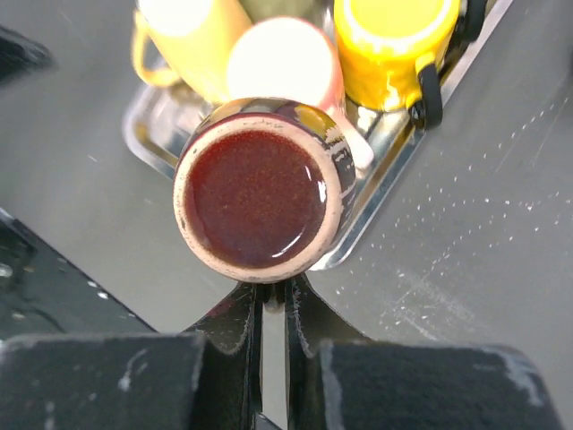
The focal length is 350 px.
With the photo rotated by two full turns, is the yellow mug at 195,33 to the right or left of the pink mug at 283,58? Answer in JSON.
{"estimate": "left"}
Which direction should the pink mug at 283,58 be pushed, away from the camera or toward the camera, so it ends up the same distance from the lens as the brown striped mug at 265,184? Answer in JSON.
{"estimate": "toward the camera"}
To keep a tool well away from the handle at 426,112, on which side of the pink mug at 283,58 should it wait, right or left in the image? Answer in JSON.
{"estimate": "left"}
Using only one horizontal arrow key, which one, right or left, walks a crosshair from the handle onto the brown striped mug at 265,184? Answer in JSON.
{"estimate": "left"}
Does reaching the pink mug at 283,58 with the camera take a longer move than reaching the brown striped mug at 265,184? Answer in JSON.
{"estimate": "yes"}
